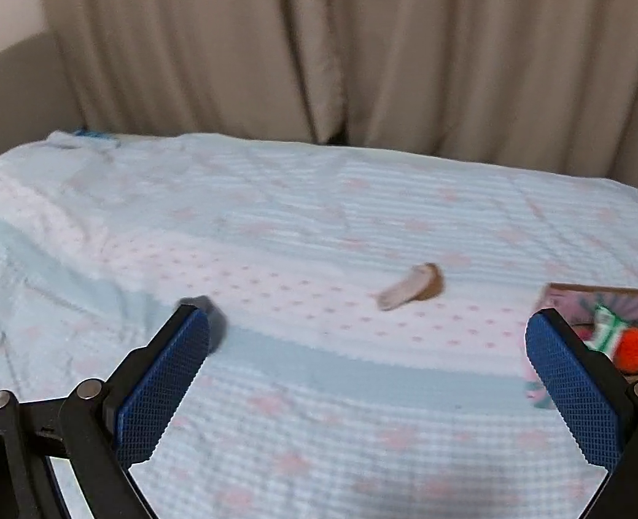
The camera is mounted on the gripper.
<question>Where in the image can you see the orange ball?</question>
<answer><634, 349></answer>
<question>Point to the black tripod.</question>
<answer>can't see any black tripod</answer>
<question>Looking at this photo, would you say the spot at <109, 306> is nearer to the camera than the bed at <307, 472>?</question>
<answer>no</answer>
<question>Locate a green packet with one point.</question>
<answer><605, 327></answer>
